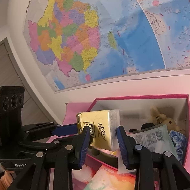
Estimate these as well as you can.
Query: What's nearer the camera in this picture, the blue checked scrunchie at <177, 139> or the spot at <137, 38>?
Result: The blue checked scrunchie at <177, 139>
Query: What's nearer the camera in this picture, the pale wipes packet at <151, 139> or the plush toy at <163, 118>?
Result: The pale wipes packet
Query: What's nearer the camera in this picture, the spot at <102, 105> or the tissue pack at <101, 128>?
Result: The tissue pack at <101, 128>
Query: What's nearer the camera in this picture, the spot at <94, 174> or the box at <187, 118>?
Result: The box at <187, 118>
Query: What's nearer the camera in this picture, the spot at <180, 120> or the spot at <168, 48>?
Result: The spot at <168, 48>
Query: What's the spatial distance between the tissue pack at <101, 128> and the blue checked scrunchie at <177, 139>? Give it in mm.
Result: 134 mm
